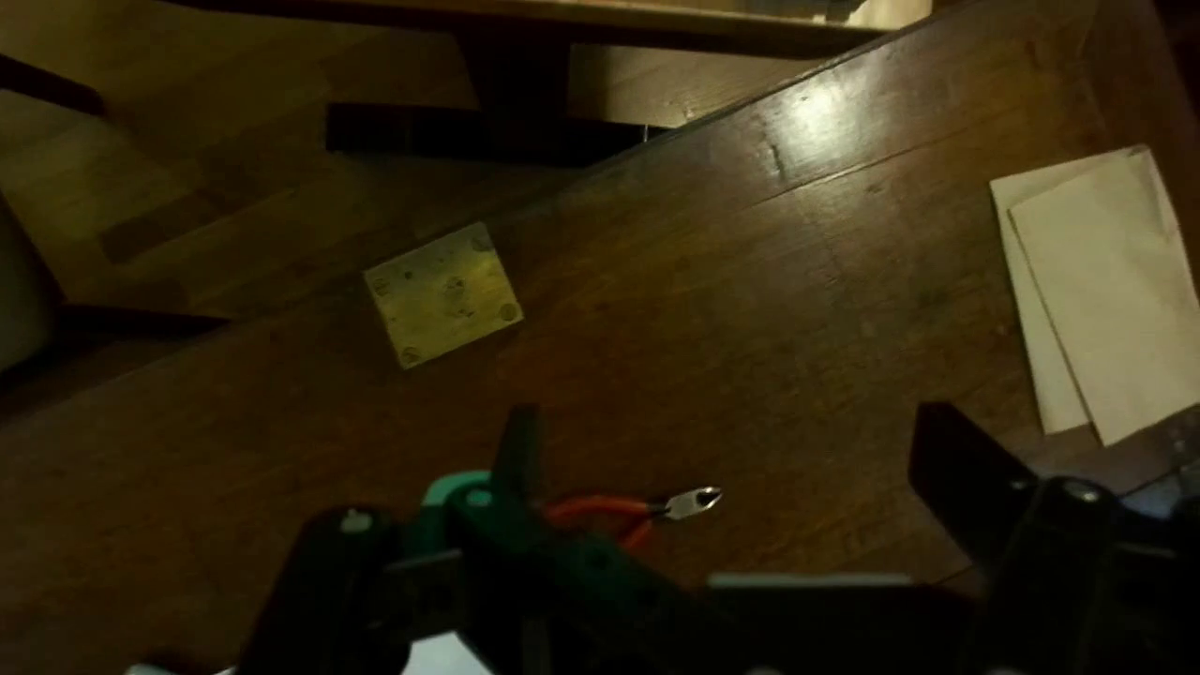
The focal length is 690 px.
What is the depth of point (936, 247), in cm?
44.9
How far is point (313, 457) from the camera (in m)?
0.430
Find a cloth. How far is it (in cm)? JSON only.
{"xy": [1111, 294], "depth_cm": 45.7}
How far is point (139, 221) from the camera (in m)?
1.161
